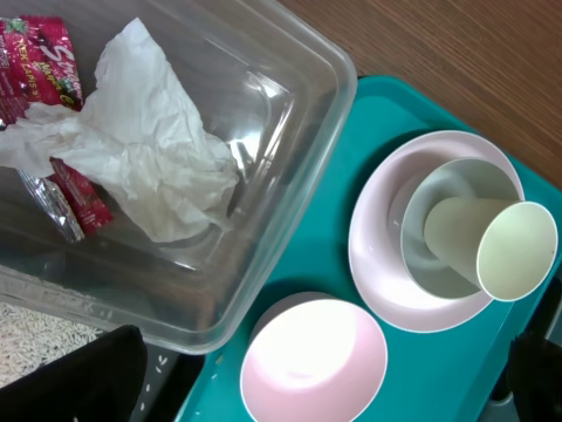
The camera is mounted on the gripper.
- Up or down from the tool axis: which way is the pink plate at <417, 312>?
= down
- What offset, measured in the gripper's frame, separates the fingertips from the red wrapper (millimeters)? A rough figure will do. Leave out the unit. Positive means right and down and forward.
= (-183, -60, +167)
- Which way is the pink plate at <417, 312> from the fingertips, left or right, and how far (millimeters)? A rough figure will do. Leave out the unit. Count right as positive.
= +85
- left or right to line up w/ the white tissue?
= left
